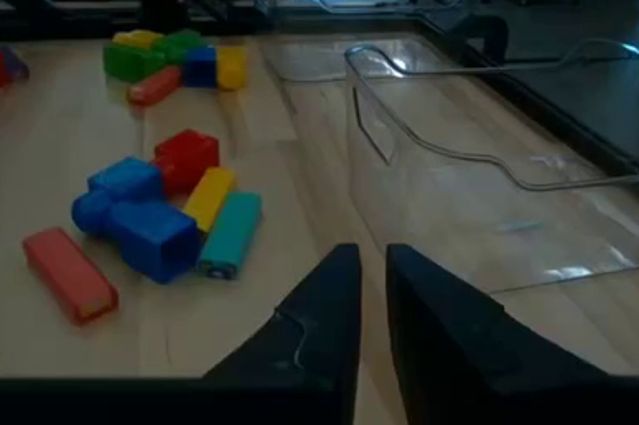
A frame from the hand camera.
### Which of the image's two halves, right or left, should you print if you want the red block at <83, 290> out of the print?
right

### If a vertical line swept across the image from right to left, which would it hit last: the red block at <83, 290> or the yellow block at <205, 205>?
the red block

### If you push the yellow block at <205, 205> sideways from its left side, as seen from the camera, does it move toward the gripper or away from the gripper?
toward the gripper

